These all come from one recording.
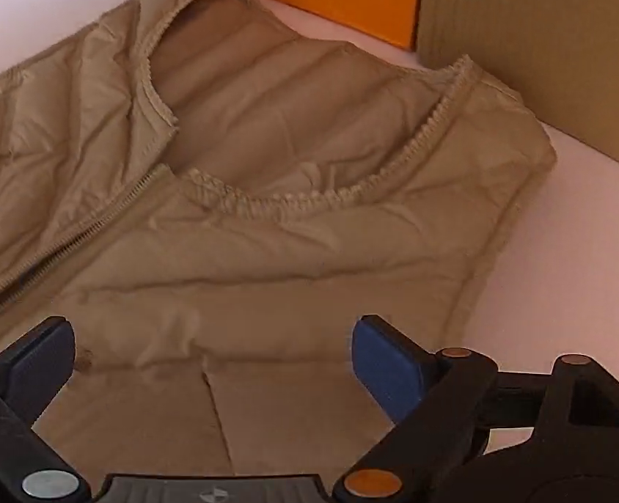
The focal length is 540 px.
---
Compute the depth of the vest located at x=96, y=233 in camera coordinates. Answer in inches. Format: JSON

{"estimate_in": 8.5}

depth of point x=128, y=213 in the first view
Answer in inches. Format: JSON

{"estimate_in": 8.8}

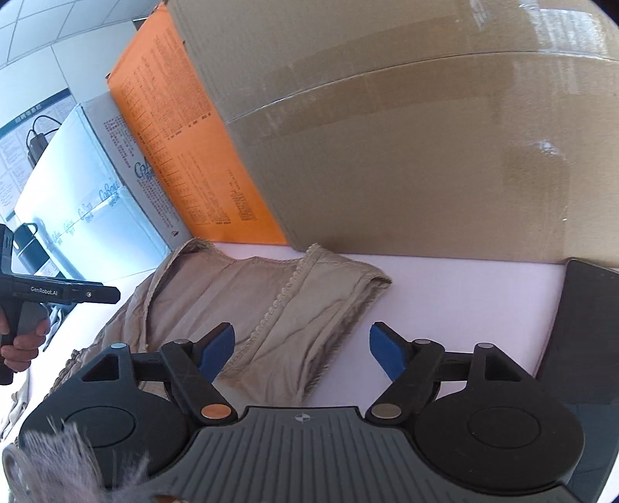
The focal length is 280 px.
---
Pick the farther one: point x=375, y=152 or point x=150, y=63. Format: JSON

{"estimate": "point x=150, y=63"}

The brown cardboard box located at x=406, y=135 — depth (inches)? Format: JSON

{"estimate_in": 5.9}

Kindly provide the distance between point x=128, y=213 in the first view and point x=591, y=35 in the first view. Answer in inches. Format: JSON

{"estimate_in": 9.7}

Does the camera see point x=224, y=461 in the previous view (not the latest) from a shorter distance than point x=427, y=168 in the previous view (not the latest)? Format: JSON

{"estimate": true}

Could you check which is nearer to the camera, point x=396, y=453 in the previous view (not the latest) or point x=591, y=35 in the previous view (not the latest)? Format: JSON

{"estimate": "point x=396, y=453 in the previous view (not the latest)"}

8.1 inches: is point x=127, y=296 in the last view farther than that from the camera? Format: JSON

{"estimate": true}

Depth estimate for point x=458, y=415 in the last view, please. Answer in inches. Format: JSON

{"estimate_in": 1.9}

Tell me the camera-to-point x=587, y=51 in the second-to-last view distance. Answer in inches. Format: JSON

{"estimate_in": 9.9}

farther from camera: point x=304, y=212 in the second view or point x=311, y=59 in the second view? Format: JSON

{"estimate": "point x=304, y=212 in the second view"}

